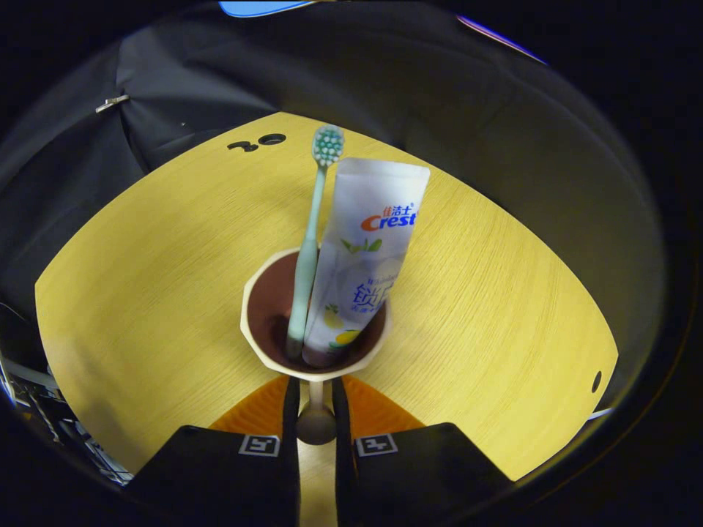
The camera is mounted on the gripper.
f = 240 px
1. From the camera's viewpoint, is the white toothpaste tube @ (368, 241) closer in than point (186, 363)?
yes
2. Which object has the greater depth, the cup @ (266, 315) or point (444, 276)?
That's point (444, 276).
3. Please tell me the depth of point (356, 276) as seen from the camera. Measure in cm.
Somewhere near 9.5 centimetres.
